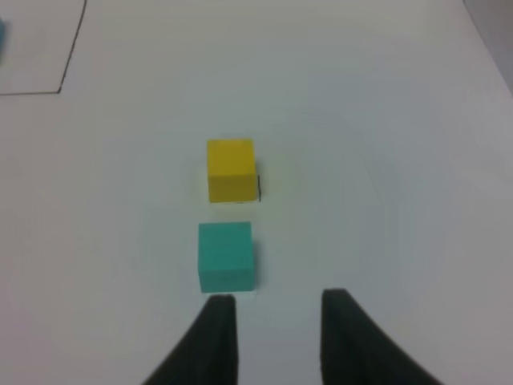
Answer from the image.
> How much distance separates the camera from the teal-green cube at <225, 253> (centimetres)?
Maybe 35.8 centimetres.
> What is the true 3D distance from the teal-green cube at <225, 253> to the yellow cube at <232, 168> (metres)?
About 0.081 metres apart.
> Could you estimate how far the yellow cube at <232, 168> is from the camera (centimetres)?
Around 40.6 centimetres.
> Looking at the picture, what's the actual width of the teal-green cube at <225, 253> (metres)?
About 0.040 metres across.
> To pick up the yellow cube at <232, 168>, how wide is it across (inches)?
It's about 1.5 inches across.
